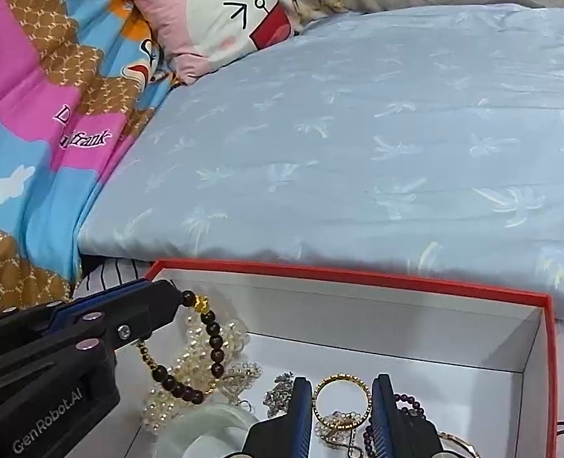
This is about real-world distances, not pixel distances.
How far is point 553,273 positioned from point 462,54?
0.473 m

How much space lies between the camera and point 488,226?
0.220 meters

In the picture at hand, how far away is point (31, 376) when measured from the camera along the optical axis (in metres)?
0.077

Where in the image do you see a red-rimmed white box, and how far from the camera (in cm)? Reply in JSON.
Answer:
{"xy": [546, 375], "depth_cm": 11.6}

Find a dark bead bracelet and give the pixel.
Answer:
[189,368]

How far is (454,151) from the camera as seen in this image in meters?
0.299

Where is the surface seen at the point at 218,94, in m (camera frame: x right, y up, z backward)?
(-0.107, 0.220, -0.604)

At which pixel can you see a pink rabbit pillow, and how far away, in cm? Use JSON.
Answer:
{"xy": [221, 8], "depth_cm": 73.9}

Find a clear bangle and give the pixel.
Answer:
(196, 437)

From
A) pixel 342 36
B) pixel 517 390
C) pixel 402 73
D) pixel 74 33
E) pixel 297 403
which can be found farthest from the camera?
pixel 342 36

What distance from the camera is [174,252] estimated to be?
0.311 m

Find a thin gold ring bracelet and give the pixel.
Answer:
(340,388)

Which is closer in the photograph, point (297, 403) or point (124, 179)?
point (297, 403)

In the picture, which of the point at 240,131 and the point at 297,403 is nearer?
the point at 297,403

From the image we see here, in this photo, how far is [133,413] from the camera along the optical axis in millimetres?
220

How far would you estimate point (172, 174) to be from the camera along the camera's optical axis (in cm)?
41.0

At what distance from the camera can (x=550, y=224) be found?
0.203 metres

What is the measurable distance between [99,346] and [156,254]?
9.38 inches

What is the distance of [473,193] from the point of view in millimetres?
249

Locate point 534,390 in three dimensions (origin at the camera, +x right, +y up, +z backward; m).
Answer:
(0.111, -0.069, -0.134)

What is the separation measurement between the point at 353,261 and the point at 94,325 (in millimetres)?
160

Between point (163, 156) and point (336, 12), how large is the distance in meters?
0.684

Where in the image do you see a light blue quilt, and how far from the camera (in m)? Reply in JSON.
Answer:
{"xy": [465, 142], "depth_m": 0.306}
